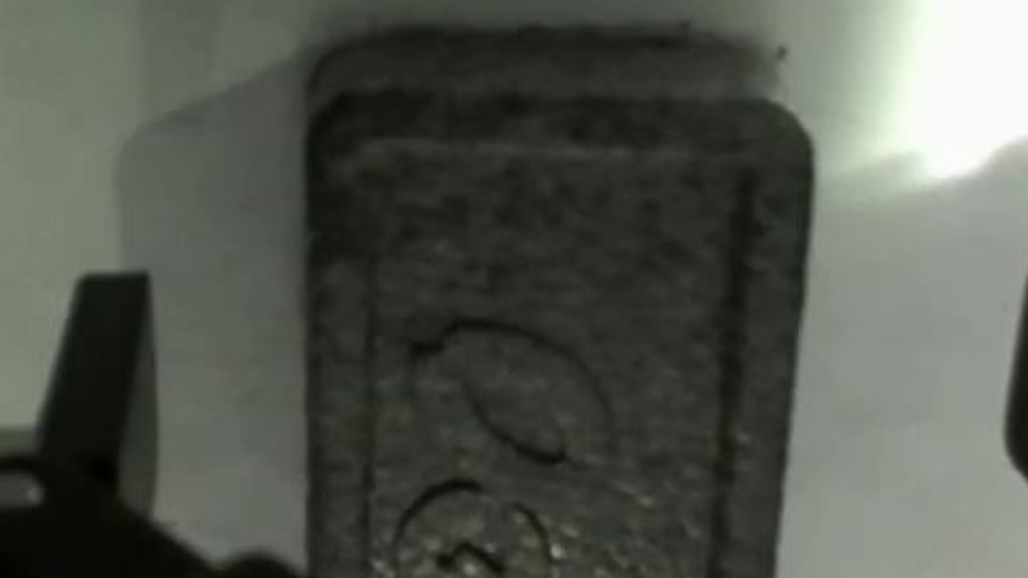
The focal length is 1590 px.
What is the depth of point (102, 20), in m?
0.185
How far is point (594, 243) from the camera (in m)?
0.158
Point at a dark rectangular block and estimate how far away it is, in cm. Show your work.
Position in the image: (555, 169)
Endpoints: (310, 357), (793, 357)
Apparent size = 793 - 310 = 483 px
True size: about 4.9 cm
Depth = focal length * true size / apparent size = 1590 * 4.9 / 483 = 16.1 cm
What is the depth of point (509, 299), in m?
0.161
